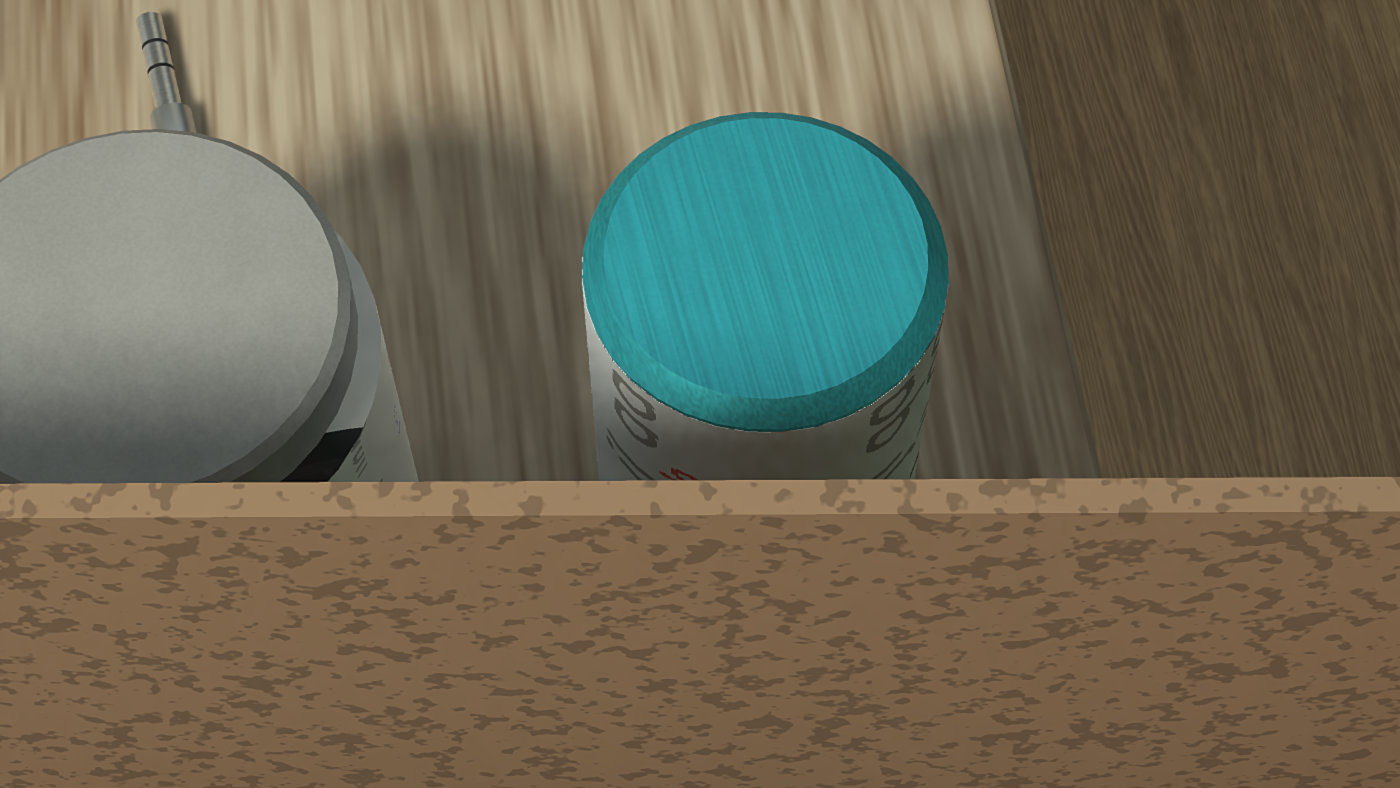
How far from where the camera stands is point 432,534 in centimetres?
31.5

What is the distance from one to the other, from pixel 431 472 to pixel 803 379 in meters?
0.151

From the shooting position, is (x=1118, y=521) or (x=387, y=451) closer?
(x=1118, y=521)

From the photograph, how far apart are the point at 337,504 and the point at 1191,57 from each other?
121.2 centimetres

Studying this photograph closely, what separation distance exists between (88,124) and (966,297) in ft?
0.709

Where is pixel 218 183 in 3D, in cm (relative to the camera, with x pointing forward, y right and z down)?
(45.7, -8.9, -3.9)

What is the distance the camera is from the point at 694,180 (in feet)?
1.467

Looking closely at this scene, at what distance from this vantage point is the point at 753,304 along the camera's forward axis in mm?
435

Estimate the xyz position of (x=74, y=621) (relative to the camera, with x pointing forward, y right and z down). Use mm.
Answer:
(340, -86, 31)

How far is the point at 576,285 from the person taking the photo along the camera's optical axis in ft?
1.895

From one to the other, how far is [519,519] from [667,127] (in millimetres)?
299

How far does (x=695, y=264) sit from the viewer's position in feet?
1.441

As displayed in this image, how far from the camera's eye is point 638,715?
0.375 meters

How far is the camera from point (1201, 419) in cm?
134.7

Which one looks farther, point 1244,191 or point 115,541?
point 1244,191

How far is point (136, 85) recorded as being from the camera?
1.980ft

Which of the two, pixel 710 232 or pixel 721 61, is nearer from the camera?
pixel 710 232
